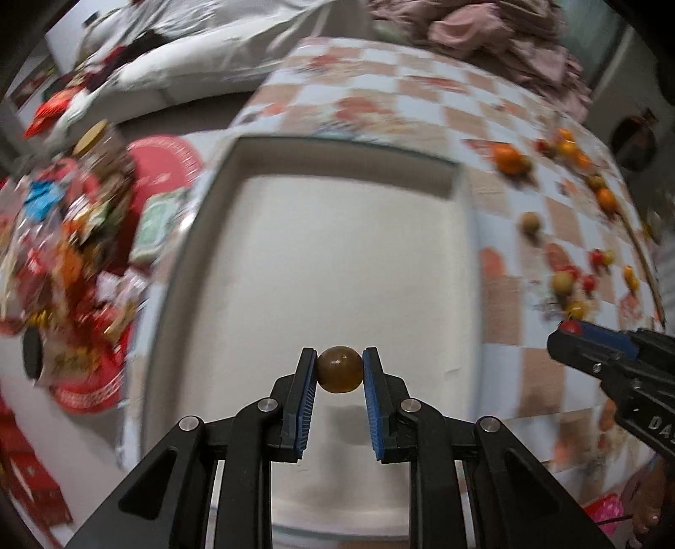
[request] Give me the direct distance from the surface at <464, 283> to the surface at <512, 404>. [cm]
[reply] 11.3 centimetres
[request] Camera-to-surface at <331, 335> range in cm?
[reply] 17.5 centimetres
[request] The surface at <279, 370> and the surface at <216, 89>: which is further from the camera?
[reply] the surface at <216, 89>
[request] From this vantage point, how far off is the surface at <512, 404> in cm?
[reply] 16.6 centimetres
[request] The surface at <412, 243> and the surface at <409, 417>: which of them is farther from the lens?
[reply] the surface at <412, 243>
[request] Could you estimate how far the surface at <464, 283> is from the camera in cm?
[reply] 17.9 centimetres
